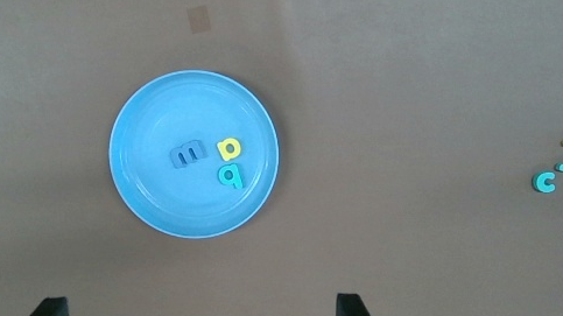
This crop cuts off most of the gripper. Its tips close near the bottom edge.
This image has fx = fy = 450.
The blue plate near [195, 145]: how far in front of the fingers, along the direction the hand points? -> 379 mm.
In the left-right direction, how far is the blue plate near [195, 145] from the fingers? -> Left: 36 mm.
What vertical offset, in the gripper frame, lies between the blue plate near [195, 145] and the gripper's approach axis? -> Up: 15 mm.
